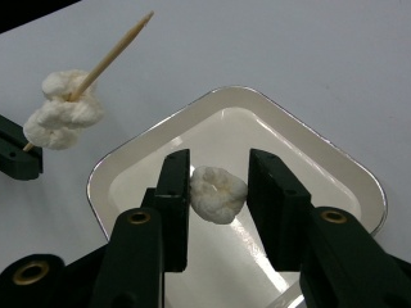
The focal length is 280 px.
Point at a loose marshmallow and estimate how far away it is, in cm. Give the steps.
Position in the image: (217, 194)
Edges: (205, 220), (225, 171)
Size in pixels = sqrt((225 - 205)**2 + (220 - 171)**2) = 53 px
Physical size ~ 1.7 cm
Depth = focal length * physical size / size in pixels = 280 * 1.7 / 53 = 9.0 cm
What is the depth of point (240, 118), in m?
0.222
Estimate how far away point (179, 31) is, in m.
0.320
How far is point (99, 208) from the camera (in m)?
0.190
